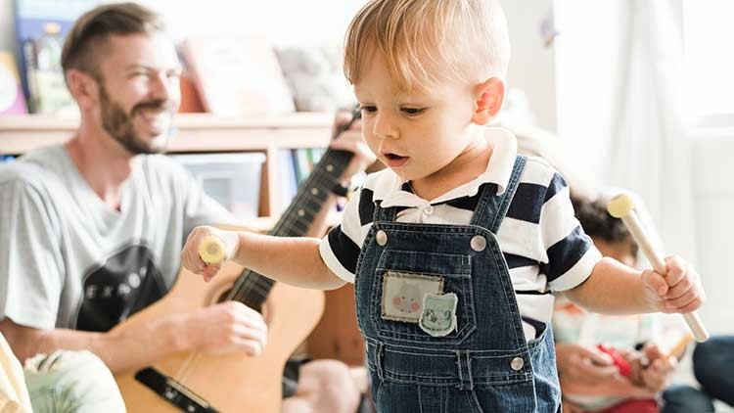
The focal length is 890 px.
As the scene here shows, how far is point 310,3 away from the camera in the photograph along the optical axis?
266 centimetres

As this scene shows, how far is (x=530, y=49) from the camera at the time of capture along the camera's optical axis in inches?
109

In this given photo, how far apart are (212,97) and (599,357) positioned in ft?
3.65

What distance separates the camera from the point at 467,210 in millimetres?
904

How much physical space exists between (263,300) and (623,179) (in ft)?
4.17

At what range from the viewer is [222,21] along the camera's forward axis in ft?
8.32

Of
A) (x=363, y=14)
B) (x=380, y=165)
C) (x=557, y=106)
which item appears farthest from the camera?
(x=557, y=106)

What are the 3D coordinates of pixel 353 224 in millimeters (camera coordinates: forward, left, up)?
(999, 15, -20)

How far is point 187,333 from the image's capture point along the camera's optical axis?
1.72m

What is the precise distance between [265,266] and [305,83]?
1.43 metres

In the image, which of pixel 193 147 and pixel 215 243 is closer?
pixel 215 243

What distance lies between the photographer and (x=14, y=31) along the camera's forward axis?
2.24 meters

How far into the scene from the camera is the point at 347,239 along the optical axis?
1002mm

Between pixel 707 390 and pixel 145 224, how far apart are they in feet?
4.29

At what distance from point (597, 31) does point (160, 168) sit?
1.38 m

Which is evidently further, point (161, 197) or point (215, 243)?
point (161, 197)

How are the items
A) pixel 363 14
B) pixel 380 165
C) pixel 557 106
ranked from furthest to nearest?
1. pixel 557 106
2. pixel 380 165
3. pixel 363 14

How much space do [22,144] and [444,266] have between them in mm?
1390

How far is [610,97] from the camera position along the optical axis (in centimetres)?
266

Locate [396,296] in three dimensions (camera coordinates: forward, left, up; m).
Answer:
(0.90, -0.03, -0.09)

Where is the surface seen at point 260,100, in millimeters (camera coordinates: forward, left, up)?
(2287, 272, 272)

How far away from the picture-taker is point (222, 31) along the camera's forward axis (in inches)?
99.6

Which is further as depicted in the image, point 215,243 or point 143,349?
point 143,349
